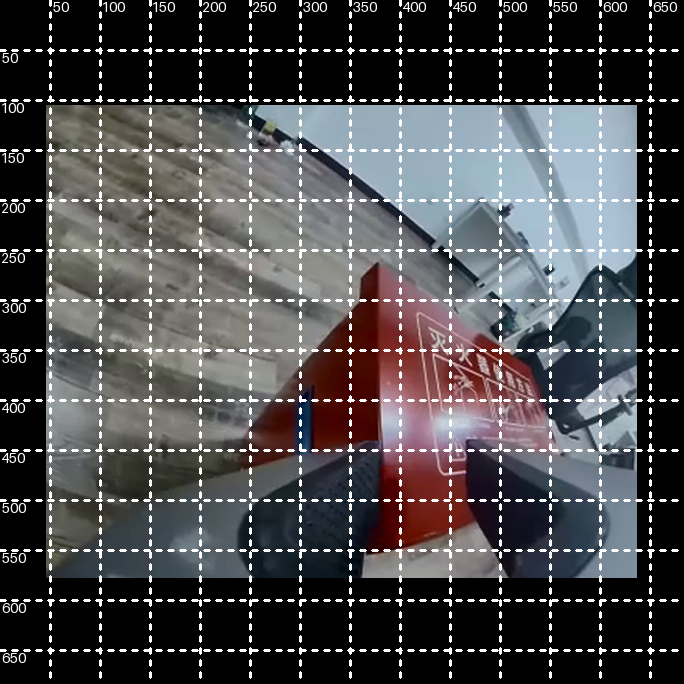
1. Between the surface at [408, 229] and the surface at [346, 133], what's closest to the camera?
the surface at [346, 133]
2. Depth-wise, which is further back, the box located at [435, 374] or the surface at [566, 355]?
the surface at [566, 355]
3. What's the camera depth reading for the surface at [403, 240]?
186 cm
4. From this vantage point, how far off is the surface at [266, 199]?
106 cm
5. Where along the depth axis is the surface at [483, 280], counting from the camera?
261 cm
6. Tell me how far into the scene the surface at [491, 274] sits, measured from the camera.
252 cm
